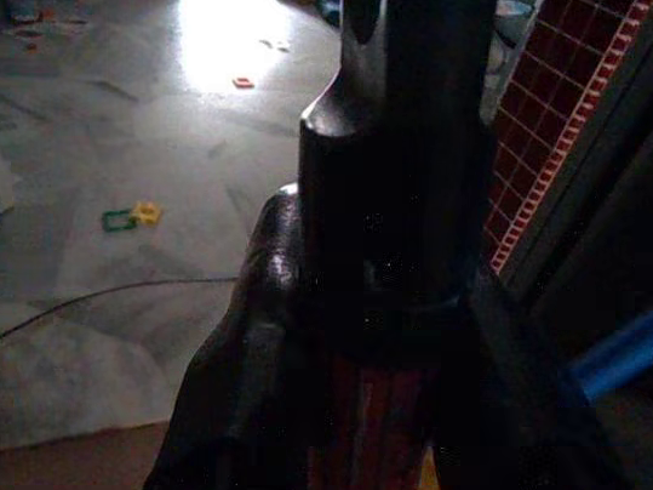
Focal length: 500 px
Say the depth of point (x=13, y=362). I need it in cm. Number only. 88.2
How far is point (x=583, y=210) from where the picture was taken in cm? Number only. 86.5
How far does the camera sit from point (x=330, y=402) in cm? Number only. 7.2
